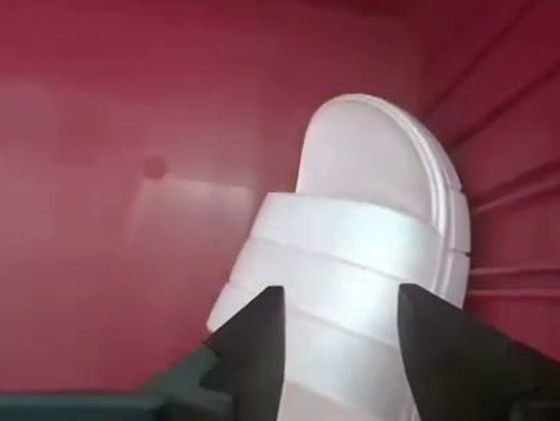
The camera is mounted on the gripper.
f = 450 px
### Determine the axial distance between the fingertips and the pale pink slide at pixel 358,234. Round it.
6 centimetres.

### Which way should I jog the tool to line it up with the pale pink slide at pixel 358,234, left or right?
Right.

